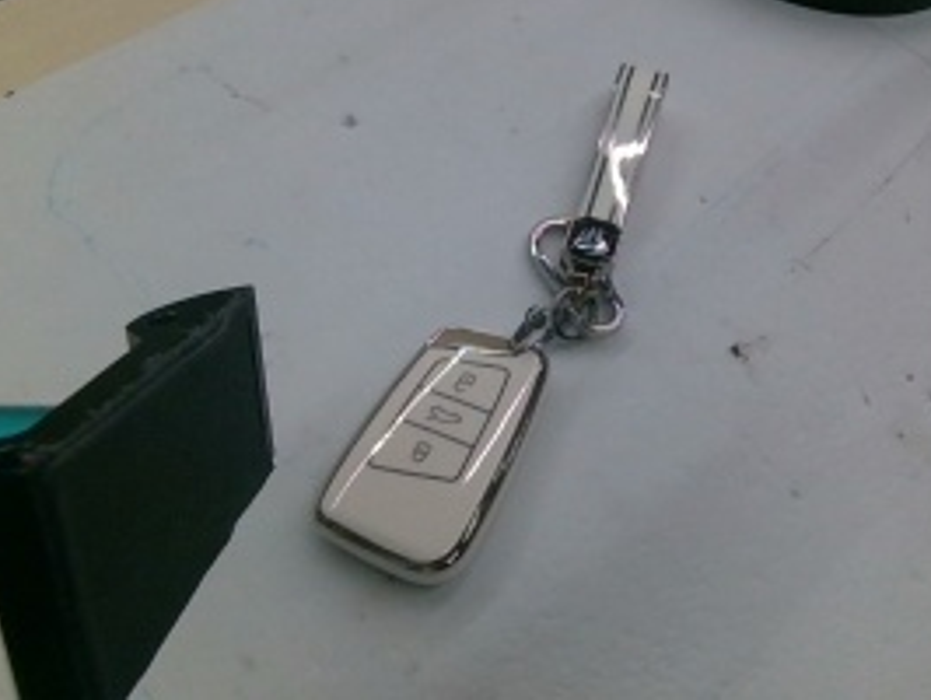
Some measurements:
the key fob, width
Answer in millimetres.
approximately 39 millimetres
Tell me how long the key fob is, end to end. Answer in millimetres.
approximately 65 millimetres
